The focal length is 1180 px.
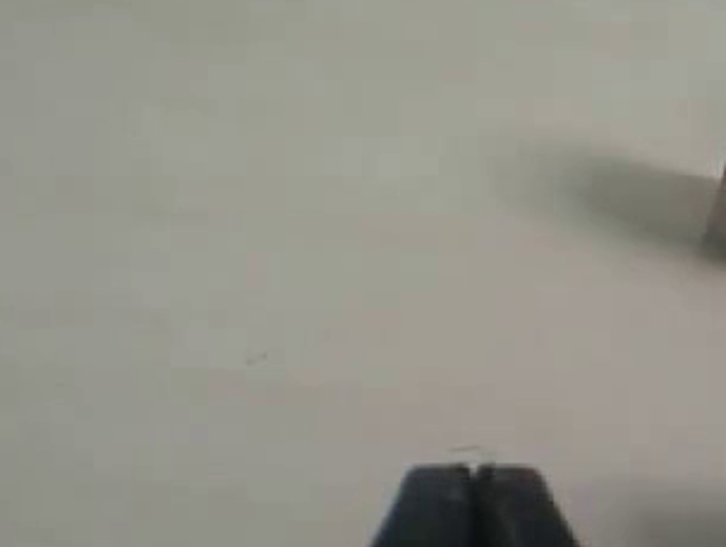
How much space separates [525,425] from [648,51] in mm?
286

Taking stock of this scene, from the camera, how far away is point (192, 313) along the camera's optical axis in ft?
1.295

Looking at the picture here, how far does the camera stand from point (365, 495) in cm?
34.2

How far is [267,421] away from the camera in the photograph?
0.360 m

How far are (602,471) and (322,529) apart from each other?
89 mm

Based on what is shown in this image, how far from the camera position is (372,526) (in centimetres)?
33.3

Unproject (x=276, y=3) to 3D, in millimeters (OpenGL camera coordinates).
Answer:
(-41, 131, -574)

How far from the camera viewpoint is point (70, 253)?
16.21 inches

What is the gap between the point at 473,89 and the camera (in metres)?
0.533

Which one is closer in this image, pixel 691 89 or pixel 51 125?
pixel 51 125

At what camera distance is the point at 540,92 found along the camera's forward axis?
21.20 inches

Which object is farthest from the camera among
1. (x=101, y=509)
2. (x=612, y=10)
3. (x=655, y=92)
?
(x=612, y=10)

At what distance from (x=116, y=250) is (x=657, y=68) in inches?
11.60

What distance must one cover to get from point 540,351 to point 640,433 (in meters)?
0.045

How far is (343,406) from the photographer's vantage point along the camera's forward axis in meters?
0.368

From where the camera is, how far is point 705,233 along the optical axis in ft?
1.521

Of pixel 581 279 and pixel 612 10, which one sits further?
pixel 612 10

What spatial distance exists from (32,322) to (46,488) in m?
0.068

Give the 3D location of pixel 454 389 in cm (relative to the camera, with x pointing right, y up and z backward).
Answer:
(2.9, -3.7, -37.8)

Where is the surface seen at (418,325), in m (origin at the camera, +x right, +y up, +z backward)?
(0.019, -0.018, -0.401)

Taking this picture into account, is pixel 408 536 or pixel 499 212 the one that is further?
pixel 499 212

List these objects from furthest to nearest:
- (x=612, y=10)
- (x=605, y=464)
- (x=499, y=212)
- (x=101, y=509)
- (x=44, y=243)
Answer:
(x=612, y=10), (x=499, y=212), (x=44, y=243), (x=605, y=464), (x=101, y=509)

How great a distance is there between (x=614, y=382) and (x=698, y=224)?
110 mm
